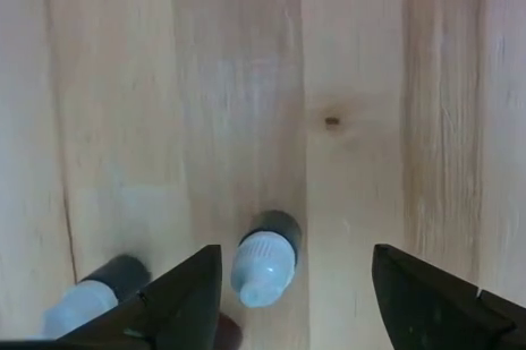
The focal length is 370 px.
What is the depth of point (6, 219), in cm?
14.8
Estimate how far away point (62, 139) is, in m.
0.139
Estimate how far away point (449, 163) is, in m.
0.122
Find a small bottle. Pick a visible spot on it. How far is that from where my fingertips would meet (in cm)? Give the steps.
Where the fingertips would meet: pixel (305, 265), depth ≈ 10.9 cm
Small bottle: pixel (268, 250), depth ≈ 10.4 cm
Ahead = object depth - fingertip depth = 10.4 - 10.9 = -0.5 cm
Right of the fingertips ≈ -1.1 cm
Down from the fingertips ≈ -0.5 cm
Straight-line distance = √(ahead² + right² + down²) = √((-0.5)² + (-1.1)² + (-0.5)²) = 1.3 cm
